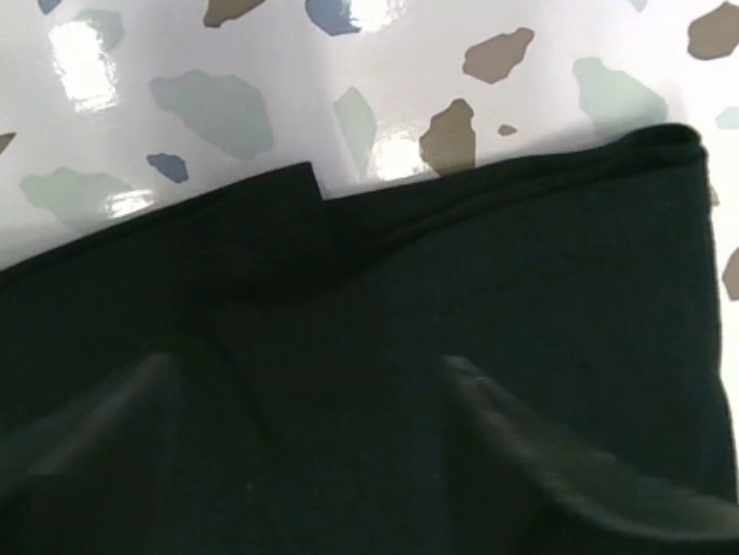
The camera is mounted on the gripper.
true distance the spot at column 407, row 399 to the spot at column 698, row 228	10.3 centimetres
straight-line distance the spot at column 617, row 509 to the spot at column 393, row 268	13.3 centimetres
foreground pick, the spot at column 393, row 268 vs the spot at column 617, row 509	the spot at column 617, row 509
the spot at column 407, row 399 z-depth	21.3 centimetres
the spot at column 443, row 543–the spot at column 546, row 405 distance	6.0 centimetres
viewer distance to the spot at column 698, row 228	20.7 centimetres
the spot at column 546, row 405 z-depth	22.2 centimetres
camera range to the spot at column 443, row 543	23.3 centimetres
